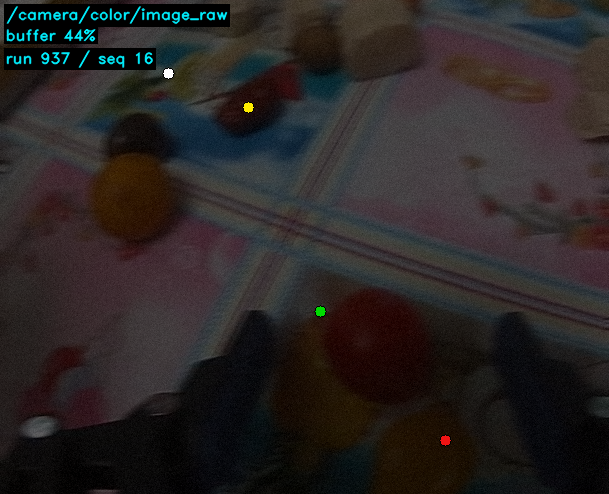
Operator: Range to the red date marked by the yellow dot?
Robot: 174mm
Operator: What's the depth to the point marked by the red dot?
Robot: 116mm
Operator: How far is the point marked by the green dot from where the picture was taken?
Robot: 141mm
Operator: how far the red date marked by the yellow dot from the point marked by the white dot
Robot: 70mm
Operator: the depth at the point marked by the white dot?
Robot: 211mm
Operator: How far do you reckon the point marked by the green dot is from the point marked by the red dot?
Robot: 57mm
